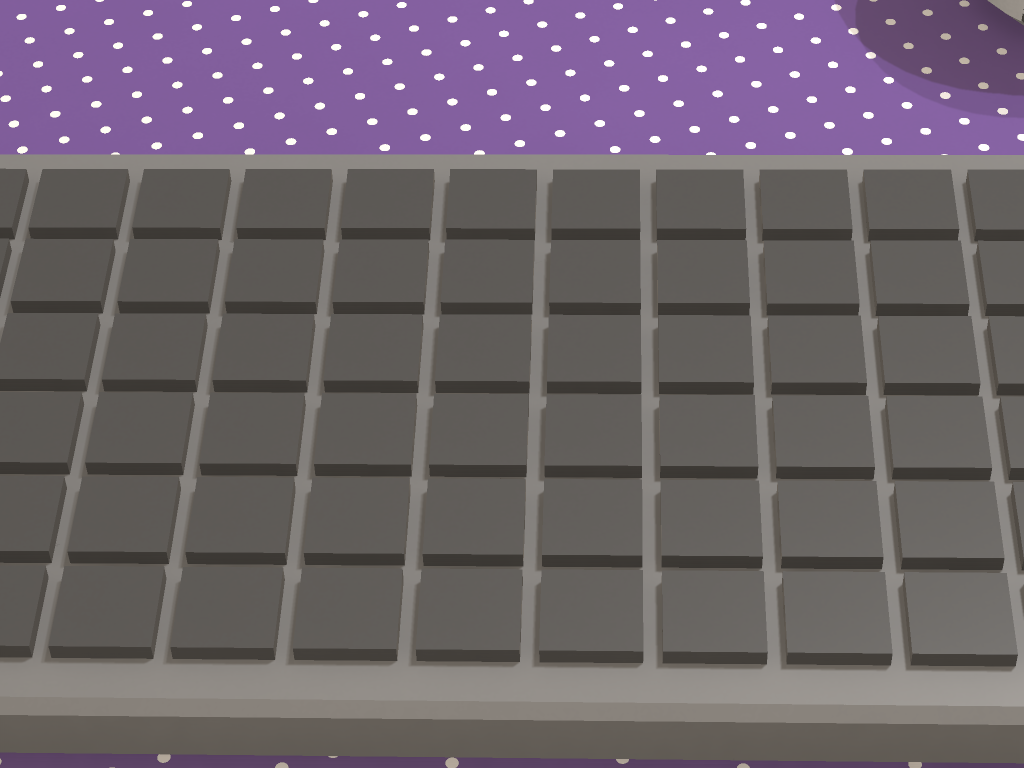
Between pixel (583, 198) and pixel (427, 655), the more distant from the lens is pixel (583, 198).
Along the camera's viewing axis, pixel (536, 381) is 17 in out.
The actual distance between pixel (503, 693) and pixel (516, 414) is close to 2 in.
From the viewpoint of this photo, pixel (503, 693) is 15 in away.
